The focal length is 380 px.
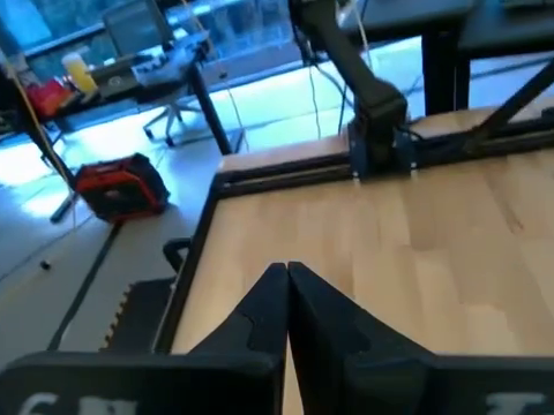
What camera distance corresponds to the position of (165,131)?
3.217 m

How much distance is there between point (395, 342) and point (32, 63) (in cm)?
433.9

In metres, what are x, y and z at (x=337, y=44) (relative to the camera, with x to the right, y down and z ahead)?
(0.112, -0.306, 0.711)

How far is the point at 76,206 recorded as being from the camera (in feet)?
9.024

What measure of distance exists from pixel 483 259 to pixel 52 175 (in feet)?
11.937

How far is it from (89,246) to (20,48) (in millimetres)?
2365

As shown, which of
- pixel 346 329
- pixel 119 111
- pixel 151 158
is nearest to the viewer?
pixel 346 329

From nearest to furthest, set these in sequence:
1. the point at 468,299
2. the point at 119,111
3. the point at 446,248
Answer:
the point at 468,299, the point at 446,248, the point at 119,111

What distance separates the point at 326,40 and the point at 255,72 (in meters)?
2.882

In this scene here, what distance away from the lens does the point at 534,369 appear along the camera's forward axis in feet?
0.120

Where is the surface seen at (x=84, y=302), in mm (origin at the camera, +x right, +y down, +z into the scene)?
(-1037, 514, 1927)

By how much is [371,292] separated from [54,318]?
193.5cm

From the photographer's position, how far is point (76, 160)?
3.285 meters

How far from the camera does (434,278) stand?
0.559 m

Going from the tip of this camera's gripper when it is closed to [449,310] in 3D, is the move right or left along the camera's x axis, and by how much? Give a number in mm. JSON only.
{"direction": "right", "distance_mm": 229}

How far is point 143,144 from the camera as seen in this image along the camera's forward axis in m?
3.141

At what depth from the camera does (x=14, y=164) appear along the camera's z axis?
3716 millimetres

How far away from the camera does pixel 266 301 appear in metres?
0.078

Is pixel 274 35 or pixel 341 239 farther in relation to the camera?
pixel 274 35

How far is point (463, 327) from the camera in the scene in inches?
19.44

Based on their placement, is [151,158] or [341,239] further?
[151,158]

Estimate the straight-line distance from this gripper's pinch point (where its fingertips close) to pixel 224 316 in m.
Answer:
0.529

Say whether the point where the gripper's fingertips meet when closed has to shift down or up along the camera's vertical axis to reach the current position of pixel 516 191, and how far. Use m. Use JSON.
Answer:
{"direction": "up", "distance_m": 0.046}

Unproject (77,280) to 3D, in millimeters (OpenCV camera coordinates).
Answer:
(-1159, 427, 2079)

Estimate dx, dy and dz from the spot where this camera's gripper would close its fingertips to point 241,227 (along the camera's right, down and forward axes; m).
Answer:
(-0.075, 0.021, 0.648)

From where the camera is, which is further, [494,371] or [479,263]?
[479,263]

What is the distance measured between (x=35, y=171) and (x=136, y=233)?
1918 mm
